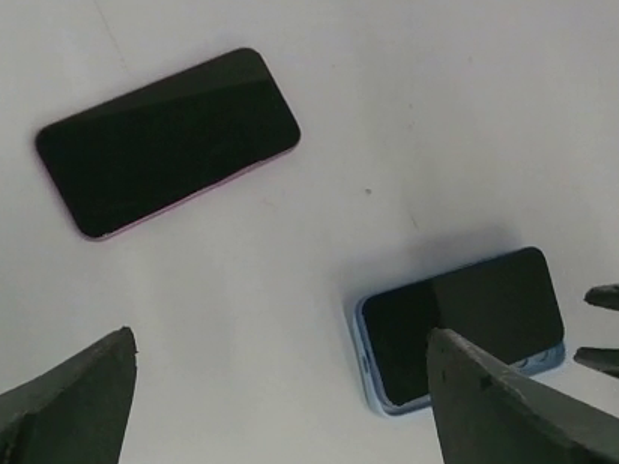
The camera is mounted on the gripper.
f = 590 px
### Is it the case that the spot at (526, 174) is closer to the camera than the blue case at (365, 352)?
no

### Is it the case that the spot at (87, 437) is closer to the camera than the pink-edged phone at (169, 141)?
yes

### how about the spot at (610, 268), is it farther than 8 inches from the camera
yes

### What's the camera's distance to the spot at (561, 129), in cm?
45.5 centimetres

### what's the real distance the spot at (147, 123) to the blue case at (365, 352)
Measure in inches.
7.5 inches

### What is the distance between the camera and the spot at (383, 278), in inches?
15.0 inches

